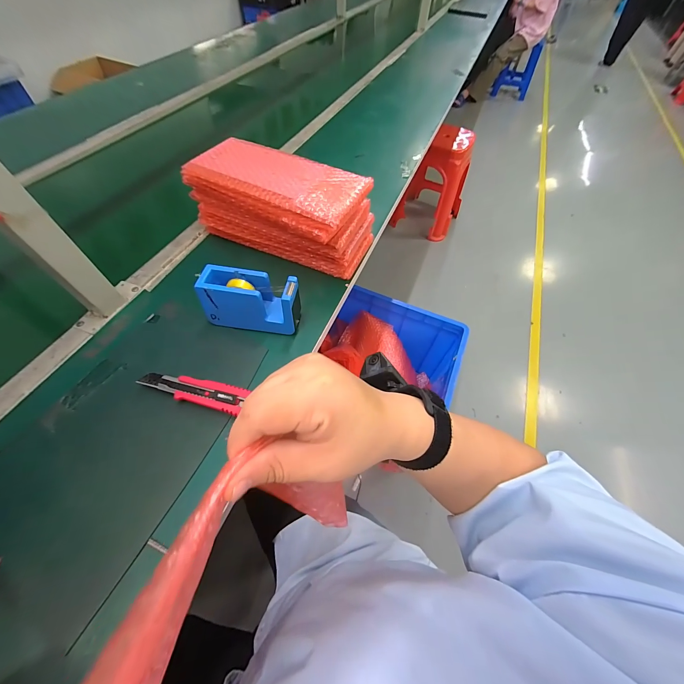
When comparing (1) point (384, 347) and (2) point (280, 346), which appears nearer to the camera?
(2) point (280, 346)

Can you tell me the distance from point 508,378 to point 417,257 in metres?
0.802

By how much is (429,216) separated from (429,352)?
4.002ft

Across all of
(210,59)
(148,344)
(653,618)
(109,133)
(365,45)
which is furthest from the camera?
(365,45)

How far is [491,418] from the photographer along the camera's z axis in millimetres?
1142

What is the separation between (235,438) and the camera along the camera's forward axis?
0.150 meters

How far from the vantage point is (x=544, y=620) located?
0.151m

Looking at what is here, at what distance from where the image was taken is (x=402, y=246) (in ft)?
5.292

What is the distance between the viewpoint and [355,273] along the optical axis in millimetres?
507

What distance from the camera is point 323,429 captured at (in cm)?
15.2

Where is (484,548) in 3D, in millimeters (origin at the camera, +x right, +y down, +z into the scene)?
(112, 164, 228)

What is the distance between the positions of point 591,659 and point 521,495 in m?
0.106

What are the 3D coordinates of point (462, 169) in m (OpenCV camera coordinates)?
(0.618, -0.885, 1.478)

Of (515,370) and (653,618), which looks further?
(515,370)

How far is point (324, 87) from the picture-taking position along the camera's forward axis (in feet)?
5.605

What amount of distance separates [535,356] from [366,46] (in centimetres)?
189.9

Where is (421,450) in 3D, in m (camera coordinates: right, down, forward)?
(0.056, 0.077, 0.204)

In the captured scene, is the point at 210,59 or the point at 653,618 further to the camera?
the point at 210,59

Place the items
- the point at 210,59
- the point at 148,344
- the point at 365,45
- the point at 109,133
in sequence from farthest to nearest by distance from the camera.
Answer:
the point at 365,45
the point at 210,59
the point at 109,133
the point at 148,344

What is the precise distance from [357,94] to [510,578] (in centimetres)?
126.2

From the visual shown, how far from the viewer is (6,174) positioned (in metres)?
0.285

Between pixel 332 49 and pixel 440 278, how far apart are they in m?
1.403

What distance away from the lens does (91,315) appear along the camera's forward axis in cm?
43.1
